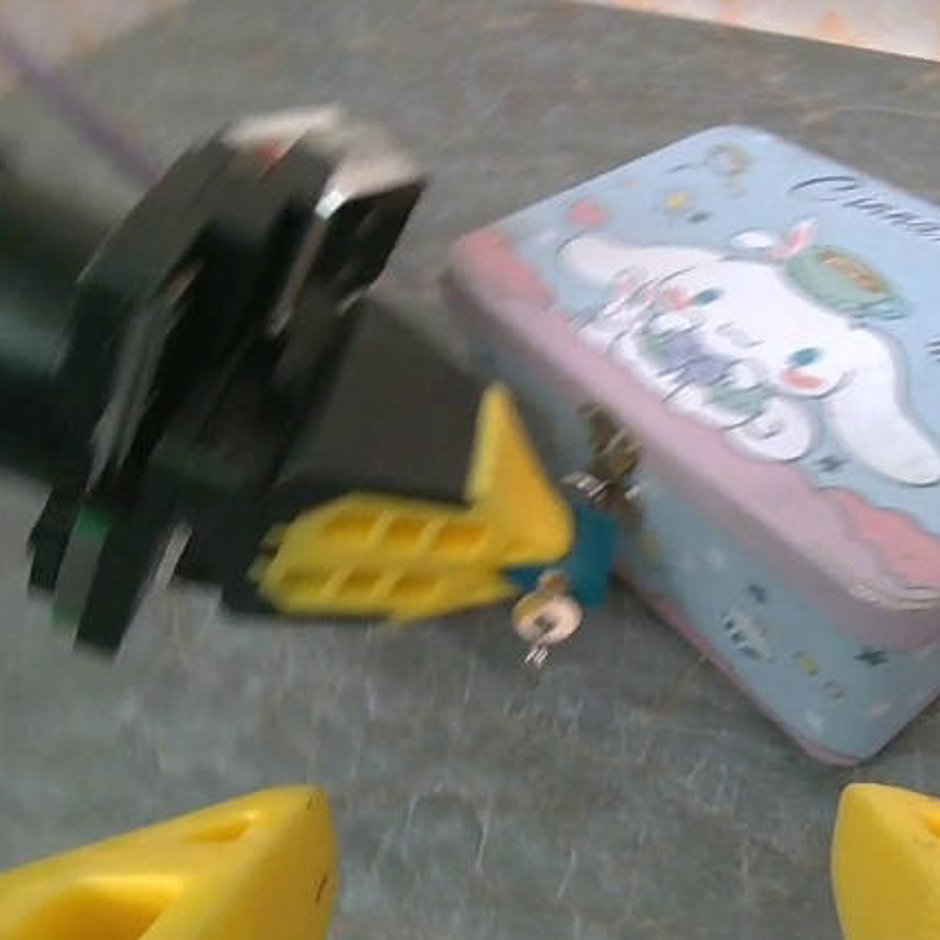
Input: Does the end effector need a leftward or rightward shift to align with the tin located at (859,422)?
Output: Right.
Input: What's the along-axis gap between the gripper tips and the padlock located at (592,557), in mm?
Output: 126 mm.
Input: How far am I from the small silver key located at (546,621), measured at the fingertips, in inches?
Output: 4.5 in.
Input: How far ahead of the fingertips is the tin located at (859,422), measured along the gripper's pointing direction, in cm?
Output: 12.4 cm.
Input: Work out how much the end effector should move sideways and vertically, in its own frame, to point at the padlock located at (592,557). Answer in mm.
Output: 3 mm right; 38 mm down.
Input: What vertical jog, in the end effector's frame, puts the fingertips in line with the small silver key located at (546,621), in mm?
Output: 44 mm down.
